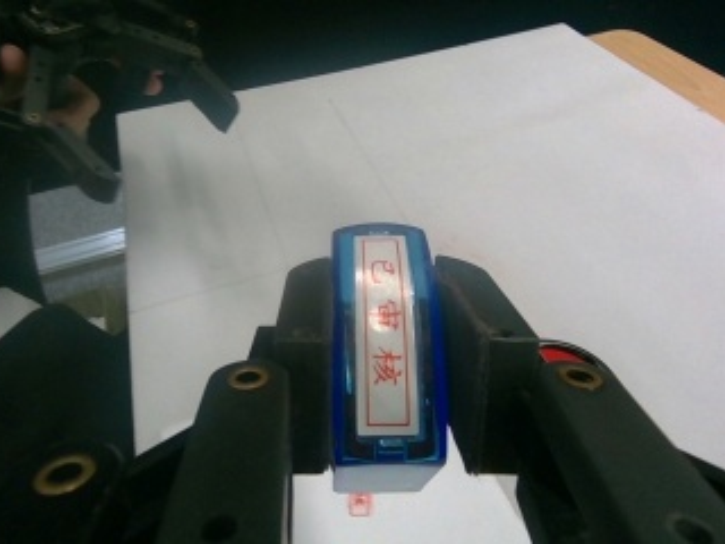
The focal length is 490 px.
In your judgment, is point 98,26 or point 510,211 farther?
point 510,211

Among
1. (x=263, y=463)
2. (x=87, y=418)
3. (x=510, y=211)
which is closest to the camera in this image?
(x=263, y=463)

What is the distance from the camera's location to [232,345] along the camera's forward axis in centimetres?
29.3

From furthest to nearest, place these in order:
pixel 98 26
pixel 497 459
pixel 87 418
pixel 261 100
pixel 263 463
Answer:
1. pixel 261 100
2. pixel 87 418
3. pixel 98 26
4. pixel 497 459
5. pixel 263 463

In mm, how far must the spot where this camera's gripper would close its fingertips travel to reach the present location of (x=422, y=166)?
307

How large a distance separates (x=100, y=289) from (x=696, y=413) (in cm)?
128.9

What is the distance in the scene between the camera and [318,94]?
0.480 meters

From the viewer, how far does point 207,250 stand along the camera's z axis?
1.133ft

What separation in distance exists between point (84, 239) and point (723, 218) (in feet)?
4.715

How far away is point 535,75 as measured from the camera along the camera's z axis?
491mm

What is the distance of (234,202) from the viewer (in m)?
0.378

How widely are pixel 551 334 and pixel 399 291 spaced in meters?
0.231

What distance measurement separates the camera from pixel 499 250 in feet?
1.112

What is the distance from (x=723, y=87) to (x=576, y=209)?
27.5cm

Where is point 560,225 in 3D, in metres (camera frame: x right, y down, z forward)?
(0.140, -0.033, 0.354)

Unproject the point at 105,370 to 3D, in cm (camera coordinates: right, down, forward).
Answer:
(-16.3, 6.3, 30.4)

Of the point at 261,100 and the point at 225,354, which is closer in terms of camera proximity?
the point at 225,354

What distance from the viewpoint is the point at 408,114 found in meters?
0.451

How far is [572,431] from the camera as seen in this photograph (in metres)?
0.061

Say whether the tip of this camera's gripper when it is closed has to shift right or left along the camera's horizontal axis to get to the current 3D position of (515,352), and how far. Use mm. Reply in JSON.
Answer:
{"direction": "right", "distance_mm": 19}

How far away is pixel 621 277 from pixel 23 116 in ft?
1.164

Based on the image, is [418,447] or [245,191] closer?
[418,447]

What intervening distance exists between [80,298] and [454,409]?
1.345 m

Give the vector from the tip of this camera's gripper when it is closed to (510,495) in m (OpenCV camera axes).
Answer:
(0.066, 0.098, 0.121)

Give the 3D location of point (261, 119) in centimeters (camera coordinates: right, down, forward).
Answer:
(-9.4, -14.3, 45.5)

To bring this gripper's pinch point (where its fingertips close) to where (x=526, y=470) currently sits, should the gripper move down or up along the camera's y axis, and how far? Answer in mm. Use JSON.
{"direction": "down", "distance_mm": 24}

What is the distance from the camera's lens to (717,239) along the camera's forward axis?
0.342m
